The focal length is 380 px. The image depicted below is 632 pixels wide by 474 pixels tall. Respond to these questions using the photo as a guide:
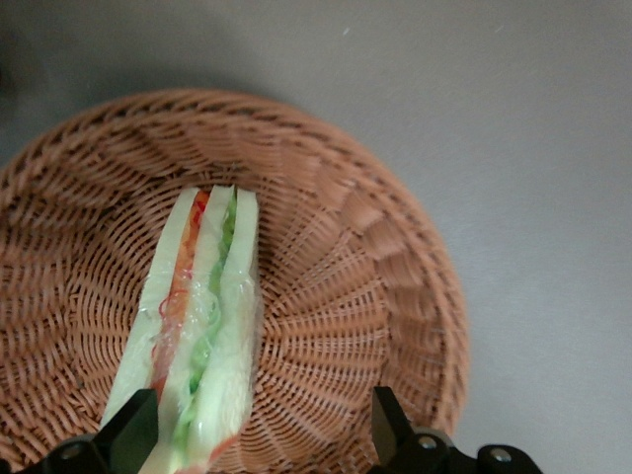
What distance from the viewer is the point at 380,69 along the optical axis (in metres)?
0.234

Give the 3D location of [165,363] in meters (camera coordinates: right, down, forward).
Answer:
(-0.067, 0.053, 0.166)

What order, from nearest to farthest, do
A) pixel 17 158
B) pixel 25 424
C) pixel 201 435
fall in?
1. pixel 201 435
2. pixel 17 158
3. pixel 25 424

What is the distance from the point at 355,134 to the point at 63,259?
0.655 feet

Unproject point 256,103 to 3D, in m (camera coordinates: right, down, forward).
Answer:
(-0.030, -0.067, 0.185)

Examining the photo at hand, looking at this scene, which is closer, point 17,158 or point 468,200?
point 17,158

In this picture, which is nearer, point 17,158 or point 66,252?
point 17,158

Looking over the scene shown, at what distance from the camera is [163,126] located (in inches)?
7.51

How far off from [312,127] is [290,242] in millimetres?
80

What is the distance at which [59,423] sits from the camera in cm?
24.2

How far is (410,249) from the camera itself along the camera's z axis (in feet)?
0.671

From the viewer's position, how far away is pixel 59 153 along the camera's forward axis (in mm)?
189

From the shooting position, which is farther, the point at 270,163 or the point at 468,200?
the point at 468,200

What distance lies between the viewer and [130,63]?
0.236 m

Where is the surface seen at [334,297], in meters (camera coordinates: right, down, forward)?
(0.010, 0.036, 0.247)

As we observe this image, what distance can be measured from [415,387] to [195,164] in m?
0.190

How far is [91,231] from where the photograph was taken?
0.240m

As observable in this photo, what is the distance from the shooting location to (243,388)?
17.7 centimetres

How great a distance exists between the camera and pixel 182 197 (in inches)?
8.57

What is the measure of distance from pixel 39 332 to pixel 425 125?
27.2 centimetres

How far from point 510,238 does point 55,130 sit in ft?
0.884

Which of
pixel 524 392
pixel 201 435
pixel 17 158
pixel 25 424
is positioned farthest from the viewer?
pixel 524 392
